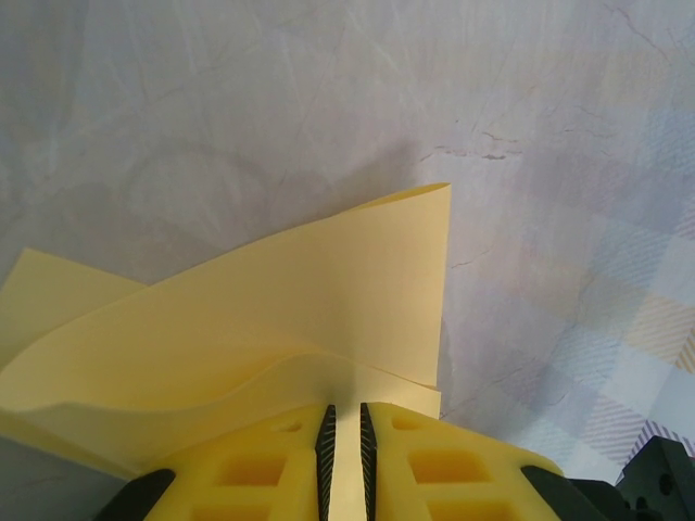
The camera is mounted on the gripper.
What distance is the spot at (x=586, y=490) from the camera at (cm)?
=> Roughly 13.3 cm.
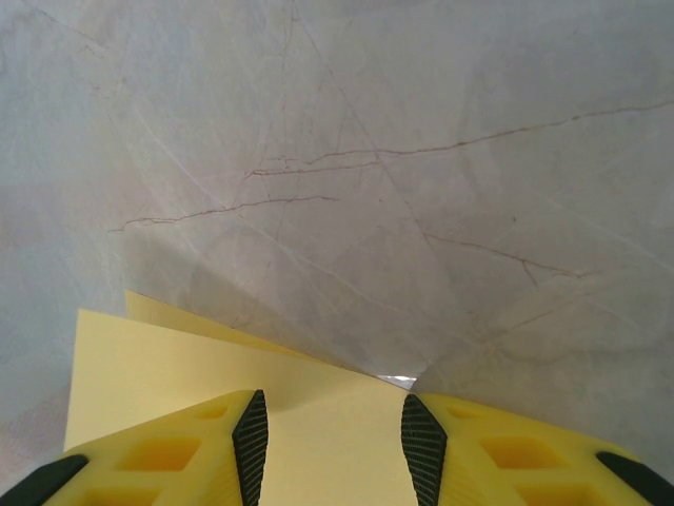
What distance is the spot at (x=329, y=47) from the camera at (cm)?
=> Roughly 7.5 cm.
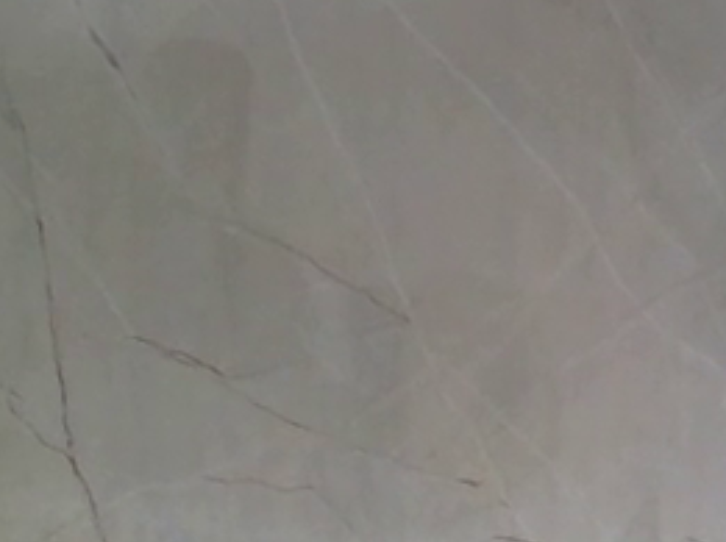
What distance is the spot at (x=321, y=101) from the camera at (cm)?
=> Roughly 13.1 cm.
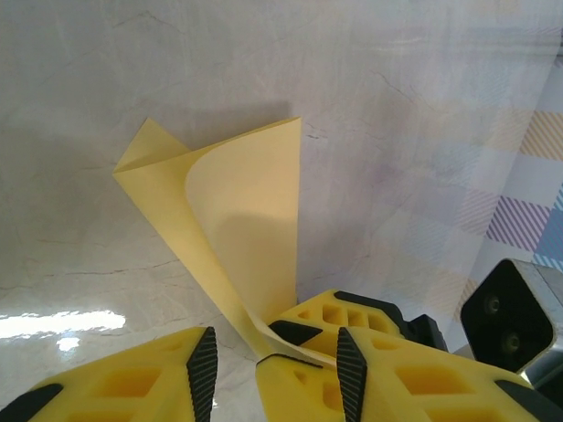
What distance is the spot at (x=531, y=14) from the camera at (cm)?
=> Roughly 41.0 cm.
